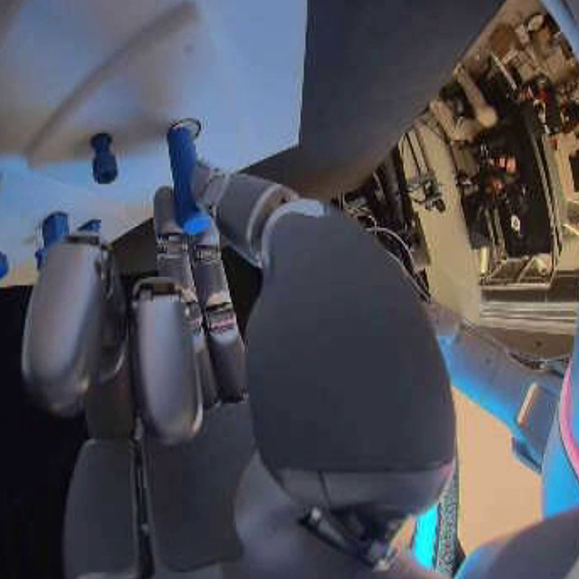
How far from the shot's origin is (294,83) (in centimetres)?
12.9

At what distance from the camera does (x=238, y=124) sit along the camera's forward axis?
0.474ft

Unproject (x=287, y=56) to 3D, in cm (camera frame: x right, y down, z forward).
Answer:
(0.3, -10.8, 10.5)

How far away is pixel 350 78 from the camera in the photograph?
146 mm

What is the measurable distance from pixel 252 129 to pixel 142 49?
10.7 cm

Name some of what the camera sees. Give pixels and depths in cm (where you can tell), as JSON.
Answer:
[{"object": "board", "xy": [113, 16]}, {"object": "long blue peg", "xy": [183, 174]}, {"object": "short blue peg", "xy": [105, 159], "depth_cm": 8.1}]

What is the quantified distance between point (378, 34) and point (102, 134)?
0.584ft

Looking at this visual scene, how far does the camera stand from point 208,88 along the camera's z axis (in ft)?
0.33

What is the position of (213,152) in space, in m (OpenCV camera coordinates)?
(-0.059, -0.088, 0.161)

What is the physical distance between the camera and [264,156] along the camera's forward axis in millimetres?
214

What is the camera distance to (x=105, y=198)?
0.437ft

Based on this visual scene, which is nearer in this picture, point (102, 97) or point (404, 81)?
point (102, 97)

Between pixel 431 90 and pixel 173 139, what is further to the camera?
pixel 431 90

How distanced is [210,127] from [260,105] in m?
0.04

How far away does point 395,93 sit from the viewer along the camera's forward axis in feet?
0.61

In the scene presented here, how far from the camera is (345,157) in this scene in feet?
1.05

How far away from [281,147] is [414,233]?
46.3 cm

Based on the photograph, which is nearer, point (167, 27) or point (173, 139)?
point (167, 27)
